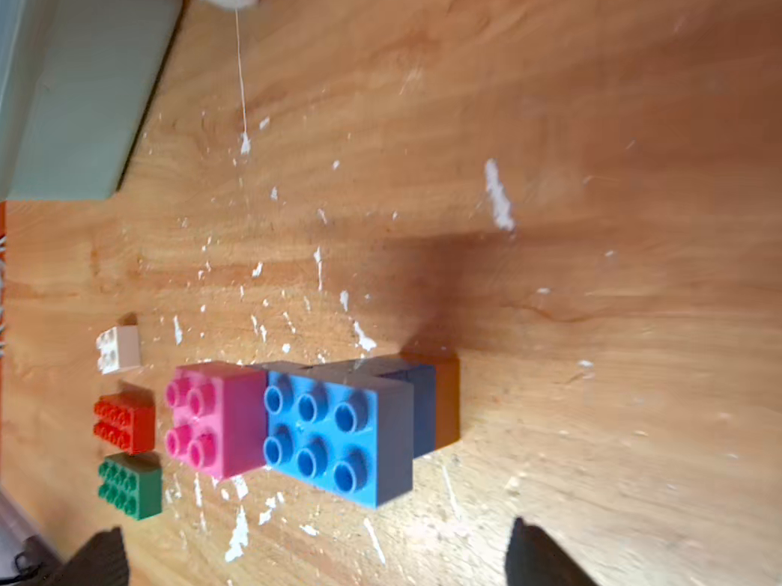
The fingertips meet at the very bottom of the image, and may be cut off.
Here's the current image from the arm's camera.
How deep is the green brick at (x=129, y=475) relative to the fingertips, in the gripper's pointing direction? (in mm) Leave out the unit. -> 213
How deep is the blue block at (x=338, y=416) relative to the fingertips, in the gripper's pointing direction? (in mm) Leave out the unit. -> 54
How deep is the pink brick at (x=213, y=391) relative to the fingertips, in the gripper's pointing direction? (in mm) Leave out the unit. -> 71
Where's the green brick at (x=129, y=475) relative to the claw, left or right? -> left
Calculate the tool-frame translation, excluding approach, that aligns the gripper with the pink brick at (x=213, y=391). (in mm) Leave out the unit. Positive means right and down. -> (-36, 22)
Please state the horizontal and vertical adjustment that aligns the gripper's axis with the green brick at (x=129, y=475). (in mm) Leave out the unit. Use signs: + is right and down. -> (-145, 214)
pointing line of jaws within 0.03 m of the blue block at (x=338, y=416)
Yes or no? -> Yes
